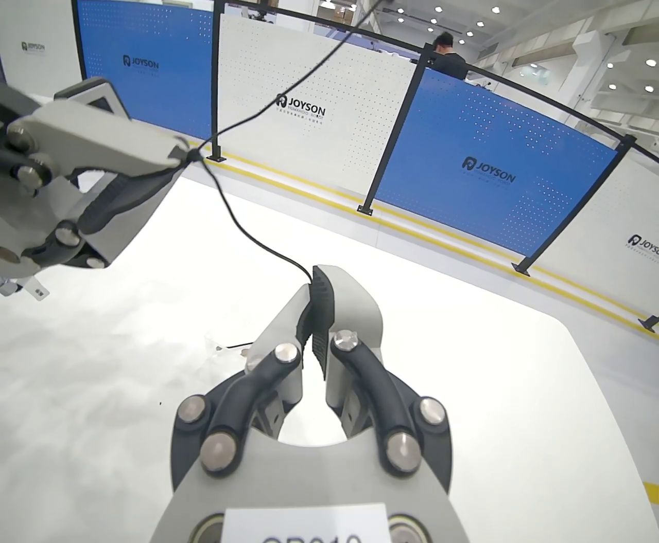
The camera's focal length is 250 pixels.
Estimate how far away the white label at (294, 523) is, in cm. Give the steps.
Real size ~ 3.3 cm
Edges: (223, 523), (387, 523)
Apparent size = 387 - 223 = 164 px
Distance from the camera = focal length * real size / apparent size = 250 * 3.3 / 164 = 5.0 cm
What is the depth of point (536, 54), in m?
3.035
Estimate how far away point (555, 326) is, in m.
0.493
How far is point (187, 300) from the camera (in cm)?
32.9
